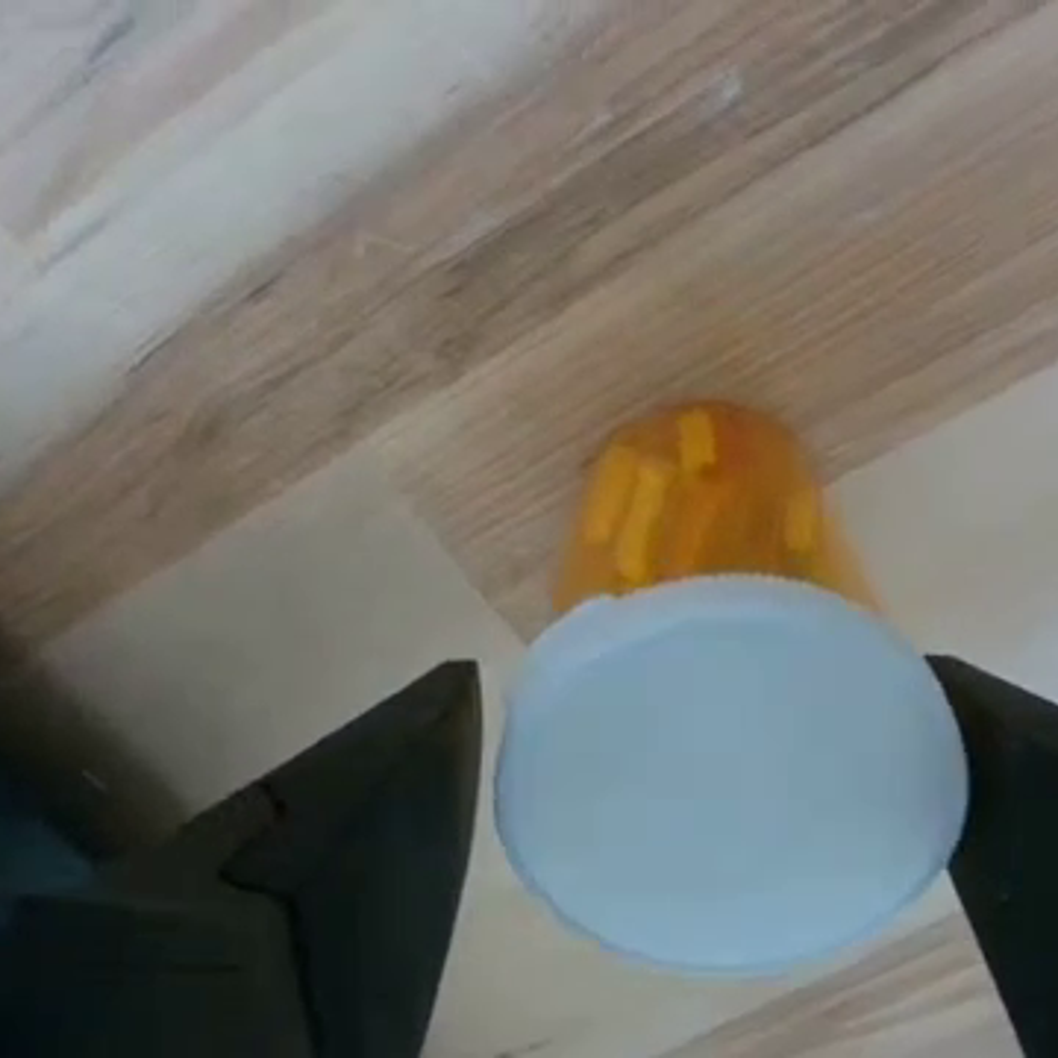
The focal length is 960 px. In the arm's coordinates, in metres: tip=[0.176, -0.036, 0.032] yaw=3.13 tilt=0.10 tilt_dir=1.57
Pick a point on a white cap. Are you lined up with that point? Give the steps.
White cap: pixel (733, 765)
Going straight down, the gripper lands at: (696, 704)
Error right in the image ≈ 0.001 m
Error up in the image ≈ 0.010 m (measured parallel to the ground, though from here the point appears below the landing spot)
Image right, in the arm's axes = (cos(yaw), sin(yaw)) = (cos(3.13), sin(3.13)) = (-1.000, 0.012)
Image up, in the arm's axes = (-sin(yaw), cos(yaw)) = (-0.012, -1.000)
Move = error right × image right + error up × image up = 0.001 × (-1.000, 0.012) + 0.010 × (-0.012, -1.000) = (-0.001, -0.010) m
Goal = tip + move = (0.176, -0.036) + (-0.001, -0.010) = (0.175, -0.046) m
Length of the move = √((-0.001)² + (-0.010)²) = 0.010 m
Lined up (within 0.02 m)? 0.010 < 0.02, so yes
